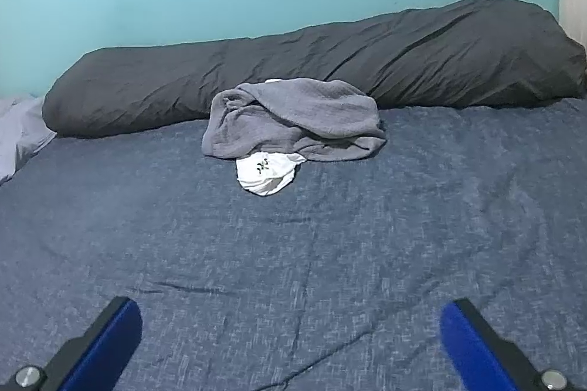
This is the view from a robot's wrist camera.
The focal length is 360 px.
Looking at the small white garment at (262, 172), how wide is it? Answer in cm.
About 12.6 centimeters

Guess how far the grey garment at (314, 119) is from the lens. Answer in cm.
About 82.0 centimeters

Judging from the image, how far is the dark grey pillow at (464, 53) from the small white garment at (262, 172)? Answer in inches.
About 24.1 inches

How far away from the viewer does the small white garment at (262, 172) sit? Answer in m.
About 0.772 meters

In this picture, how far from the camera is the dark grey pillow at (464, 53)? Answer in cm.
About 81.5 centimeters

